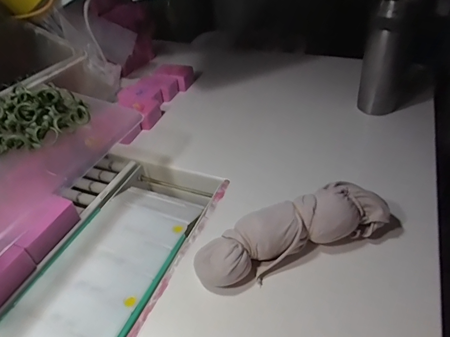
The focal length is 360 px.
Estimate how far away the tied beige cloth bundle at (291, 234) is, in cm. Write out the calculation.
Edge pixels: (196, 273), (382, 198)
Actual span ≈ 21.4 cm
Span in pixels = √((382 − 196)² + (273 − 198)²) = 201 px
Depth = focal length × actual span ÷ span in pixels = 360 × 21.4 ÷ 201 = 38.3 cm
